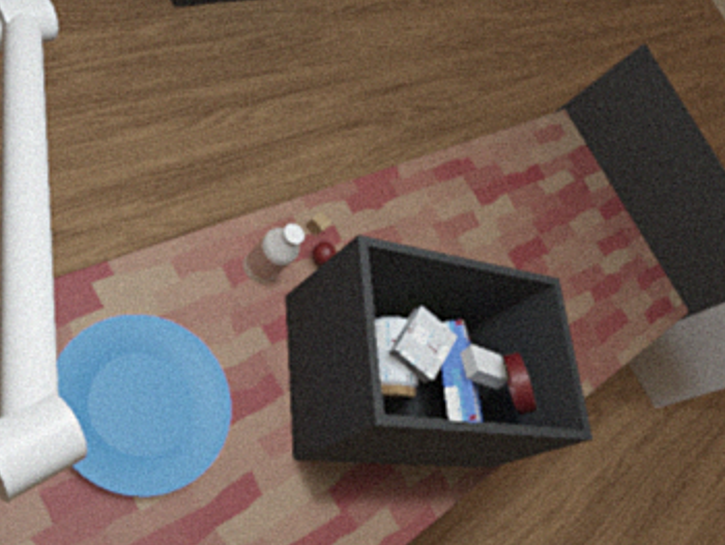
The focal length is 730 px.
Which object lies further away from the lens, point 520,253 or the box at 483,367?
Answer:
As for point 520,253 and the box at 483,367, the farther away is point 520,253.
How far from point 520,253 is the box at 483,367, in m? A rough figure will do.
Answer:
Taking depth into account, the box at 483,367 and point 520,253 are 0.47 meters apart.
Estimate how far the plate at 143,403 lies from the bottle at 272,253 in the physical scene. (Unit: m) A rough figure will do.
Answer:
The estimated distance from the plate at 143,403 to the bottle at 272,253 is 0.28 meters.
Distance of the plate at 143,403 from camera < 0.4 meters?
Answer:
no
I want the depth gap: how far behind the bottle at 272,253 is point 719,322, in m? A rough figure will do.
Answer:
From the viewpoint, point 719,322 is farther than the bottle at 272,253 by approximately 1.43 meters.
